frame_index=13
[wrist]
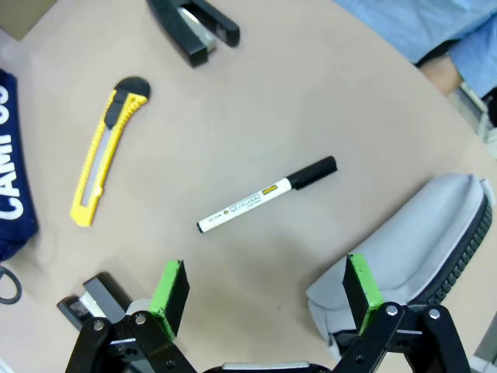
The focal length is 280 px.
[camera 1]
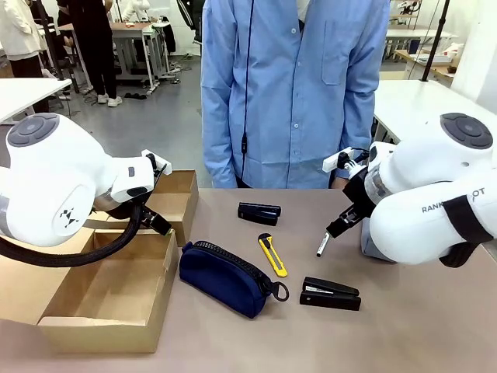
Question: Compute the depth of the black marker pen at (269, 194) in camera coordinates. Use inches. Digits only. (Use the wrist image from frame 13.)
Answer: 9.8

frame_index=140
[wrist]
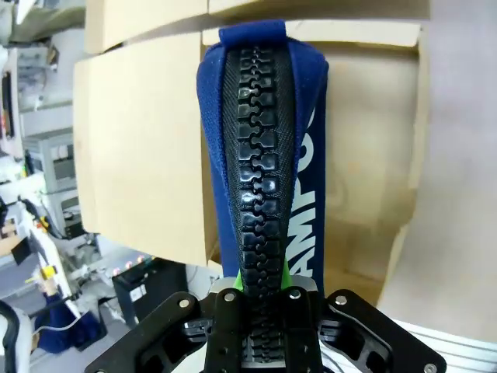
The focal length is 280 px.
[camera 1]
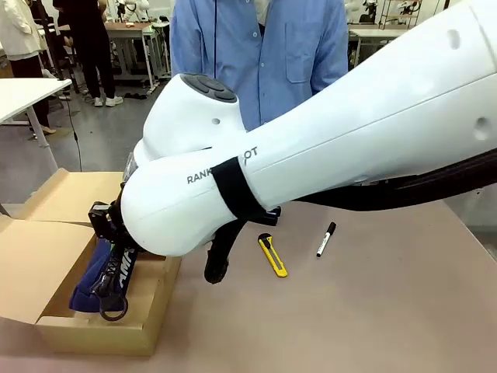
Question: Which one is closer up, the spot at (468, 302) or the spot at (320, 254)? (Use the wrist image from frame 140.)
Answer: spot at (320, 254)

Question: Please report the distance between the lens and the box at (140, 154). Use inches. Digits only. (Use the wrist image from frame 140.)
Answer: 11.4

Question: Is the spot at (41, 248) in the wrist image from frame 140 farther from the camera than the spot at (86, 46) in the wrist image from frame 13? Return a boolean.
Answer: True

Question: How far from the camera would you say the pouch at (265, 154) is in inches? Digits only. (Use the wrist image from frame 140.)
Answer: 3.7

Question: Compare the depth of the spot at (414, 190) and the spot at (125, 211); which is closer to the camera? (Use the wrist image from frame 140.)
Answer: spot at (414, 190)

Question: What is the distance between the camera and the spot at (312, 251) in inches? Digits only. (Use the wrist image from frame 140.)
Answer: 6.4

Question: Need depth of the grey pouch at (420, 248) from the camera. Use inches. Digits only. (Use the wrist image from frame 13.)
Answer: 8.2

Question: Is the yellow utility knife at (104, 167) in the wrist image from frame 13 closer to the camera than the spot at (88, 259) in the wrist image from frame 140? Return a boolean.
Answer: True

